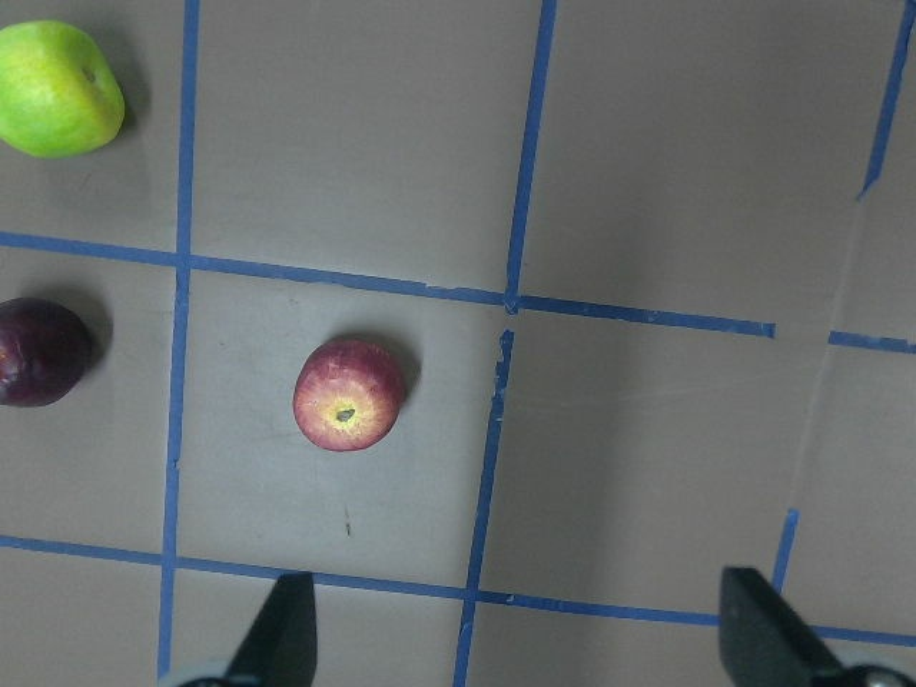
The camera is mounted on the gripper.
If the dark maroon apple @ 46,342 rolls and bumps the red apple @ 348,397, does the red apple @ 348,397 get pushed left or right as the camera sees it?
right
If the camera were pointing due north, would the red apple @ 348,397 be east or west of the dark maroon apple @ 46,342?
east
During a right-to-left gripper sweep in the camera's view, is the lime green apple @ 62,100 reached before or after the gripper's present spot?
after
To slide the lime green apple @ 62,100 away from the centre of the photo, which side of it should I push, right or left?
right
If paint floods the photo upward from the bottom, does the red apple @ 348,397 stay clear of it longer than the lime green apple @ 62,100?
no
